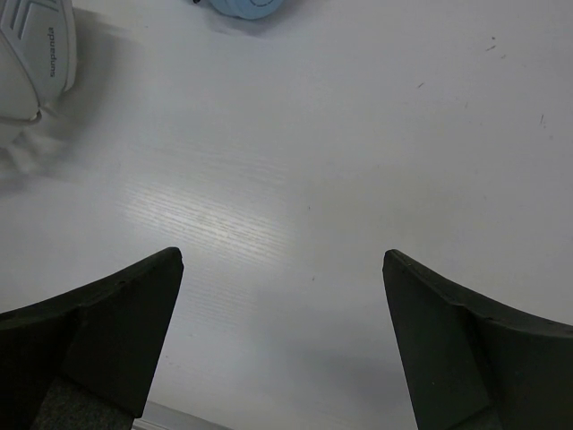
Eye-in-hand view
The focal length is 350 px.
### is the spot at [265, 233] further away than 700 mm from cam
nope

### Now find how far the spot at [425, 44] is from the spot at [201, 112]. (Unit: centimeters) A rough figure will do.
23 cm

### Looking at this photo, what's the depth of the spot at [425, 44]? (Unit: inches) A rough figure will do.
14 in

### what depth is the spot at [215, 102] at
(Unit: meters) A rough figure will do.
0.34 m

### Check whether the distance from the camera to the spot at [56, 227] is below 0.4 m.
yep

